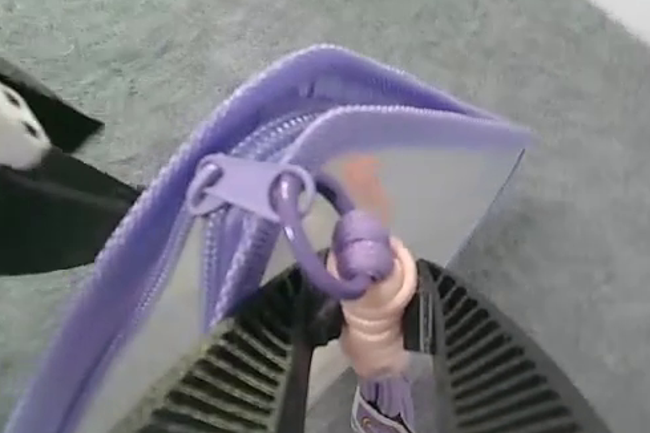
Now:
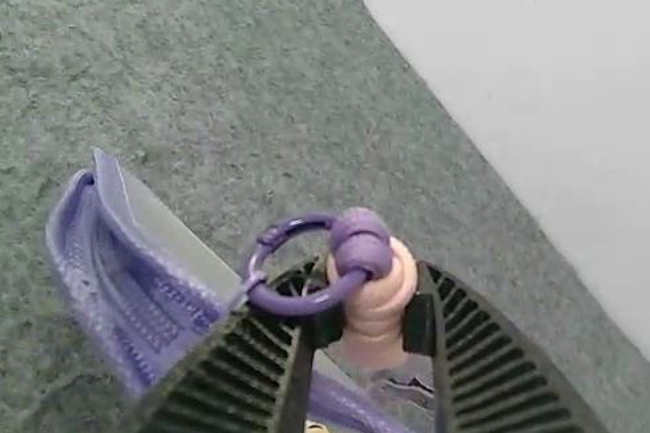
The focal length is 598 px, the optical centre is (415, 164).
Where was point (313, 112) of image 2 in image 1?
[400, 15]
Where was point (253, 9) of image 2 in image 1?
out of view
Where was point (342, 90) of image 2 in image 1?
out of view
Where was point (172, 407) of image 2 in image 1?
on the gripper
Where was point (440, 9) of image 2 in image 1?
out of view
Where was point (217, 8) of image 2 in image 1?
out of view
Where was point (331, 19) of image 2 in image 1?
out of view
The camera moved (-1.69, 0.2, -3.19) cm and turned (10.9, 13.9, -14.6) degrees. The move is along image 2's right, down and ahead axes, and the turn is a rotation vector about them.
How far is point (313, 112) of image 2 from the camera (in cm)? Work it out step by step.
Same point in image 1: (400, 15)
Lens distortion: small
Corrected for the turn = (400, 15) rotated by (-10.9, -13.9, 14.6) degrees = (279, 111)
Parallax in x = 279 − 313 = -34 px
Pixels from centre = 279 − 415 = -136 px
Depth = (focal length × move right − pixels from centre × move ahead) / parallax = (598 × (-1.69) − (-136) × (-3.19)) / (-34) = (-1010.62 − 433.84) / (-34) = -1444.46 / (-34) = 42.5 cm
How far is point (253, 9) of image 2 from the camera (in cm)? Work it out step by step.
Same point in image 1: out of view, so can't triangulate
Depth by eye ≈ 44.1 cm
